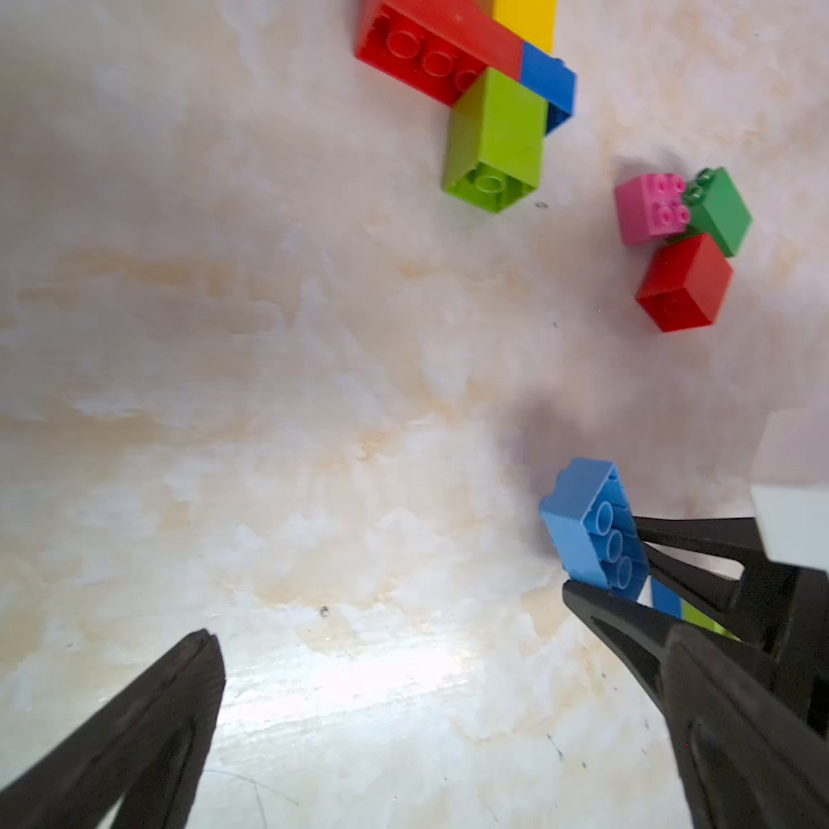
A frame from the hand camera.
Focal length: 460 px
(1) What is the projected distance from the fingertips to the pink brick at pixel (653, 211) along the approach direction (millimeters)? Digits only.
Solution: 208
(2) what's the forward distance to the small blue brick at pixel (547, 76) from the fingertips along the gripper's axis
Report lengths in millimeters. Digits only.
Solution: 178
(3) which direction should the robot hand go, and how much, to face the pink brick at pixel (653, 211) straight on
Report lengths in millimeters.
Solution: right 120; up 58
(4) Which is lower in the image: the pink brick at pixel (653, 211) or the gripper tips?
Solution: the gripper tips
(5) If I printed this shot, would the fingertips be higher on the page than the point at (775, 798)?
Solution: yes
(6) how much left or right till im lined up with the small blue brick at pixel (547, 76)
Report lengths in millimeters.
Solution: right 49
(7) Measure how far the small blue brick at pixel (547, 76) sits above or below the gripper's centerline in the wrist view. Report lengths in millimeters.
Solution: up 113
